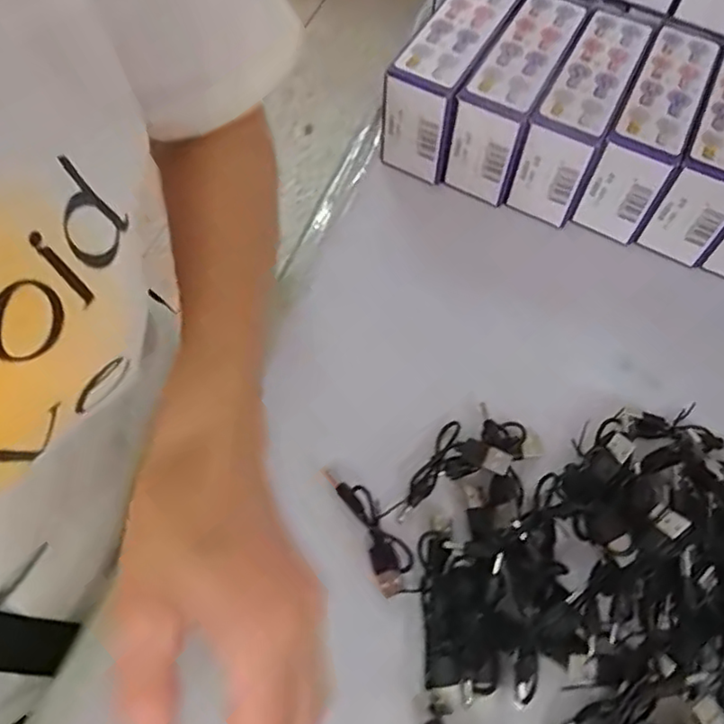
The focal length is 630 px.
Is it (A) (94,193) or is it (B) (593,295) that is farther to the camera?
(B) (593,295)

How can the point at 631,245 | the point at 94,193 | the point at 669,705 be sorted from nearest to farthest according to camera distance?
the point at 94,193 < the point at 669,705 < the point at 631,245

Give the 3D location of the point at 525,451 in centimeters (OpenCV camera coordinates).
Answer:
(9.3, 5.1, 35.0)

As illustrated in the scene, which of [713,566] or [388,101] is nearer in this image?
[713,566]

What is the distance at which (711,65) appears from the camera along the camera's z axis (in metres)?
0.40

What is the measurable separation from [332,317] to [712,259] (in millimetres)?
265

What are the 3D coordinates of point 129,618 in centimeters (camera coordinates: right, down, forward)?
(-7.7, 8.6, 22.1)

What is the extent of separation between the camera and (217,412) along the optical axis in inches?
9.96

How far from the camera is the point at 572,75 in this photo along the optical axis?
39.5 centimetres

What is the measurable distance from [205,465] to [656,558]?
0.698 feet

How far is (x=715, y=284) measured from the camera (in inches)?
16.44

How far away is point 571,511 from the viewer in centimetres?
32.6

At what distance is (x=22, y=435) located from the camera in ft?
0.70

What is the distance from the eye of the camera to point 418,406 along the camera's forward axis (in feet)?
1.42

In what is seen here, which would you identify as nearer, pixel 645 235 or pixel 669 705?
pixel 669 705

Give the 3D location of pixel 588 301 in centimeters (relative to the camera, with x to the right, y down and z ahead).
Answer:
(15.8, -4.2, 42.3)

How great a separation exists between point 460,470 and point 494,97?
0.747 feet

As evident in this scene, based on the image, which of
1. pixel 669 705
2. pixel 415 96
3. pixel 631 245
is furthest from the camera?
pixel 631 245

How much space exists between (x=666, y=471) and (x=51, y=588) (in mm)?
333

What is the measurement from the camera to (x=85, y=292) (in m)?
0.21

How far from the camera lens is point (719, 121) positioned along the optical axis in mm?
364

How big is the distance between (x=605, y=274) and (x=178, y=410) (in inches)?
12.94

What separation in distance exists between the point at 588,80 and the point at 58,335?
1.147ft
